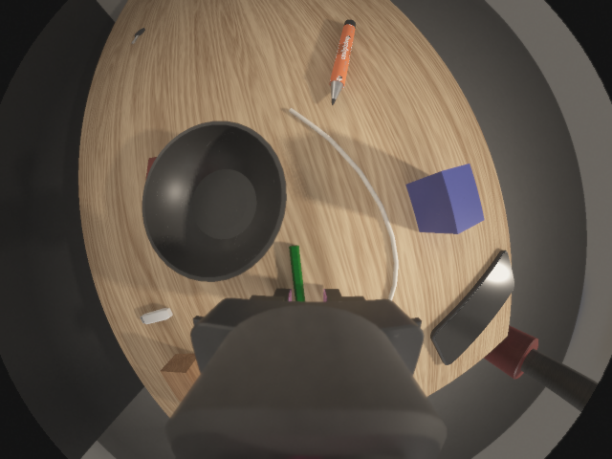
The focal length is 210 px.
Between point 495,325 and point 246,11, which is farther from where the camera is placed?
point 495,325

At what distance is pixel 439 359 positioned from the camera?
169 millimetres

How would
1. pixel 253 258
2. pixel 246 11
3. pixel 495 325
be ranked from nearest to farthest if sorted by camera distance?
pixel 253 258
pixel 246 11
pixel 495 325

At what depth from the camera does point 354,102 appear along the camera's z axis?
0.525ft

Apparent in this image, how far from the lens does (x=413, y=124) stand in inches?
6.42

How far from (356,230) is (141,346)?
26.3 centimetres

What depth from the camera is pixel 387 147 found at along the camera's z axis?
0.162m

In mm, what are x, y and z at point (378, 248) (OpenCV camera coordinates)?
(60, 15, 163)

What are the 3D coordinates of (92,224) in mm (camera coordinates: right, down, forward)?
(-252, -6, 148)

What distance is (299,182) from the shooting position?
0.522 ft

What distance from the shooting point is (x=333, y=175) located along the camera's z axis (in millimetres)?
160

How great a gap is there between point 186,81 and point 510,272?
43.7 centimetres

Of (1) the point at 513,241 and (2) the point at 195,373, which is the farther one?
(1) the point at 513,241

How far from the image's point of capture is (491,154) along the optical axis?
808mm

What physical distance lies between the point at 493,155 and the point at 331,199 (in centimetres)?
134.9

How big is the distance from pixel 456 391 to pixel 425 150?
1.655m

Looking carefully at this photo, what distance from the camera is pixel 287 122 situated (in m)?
0.158
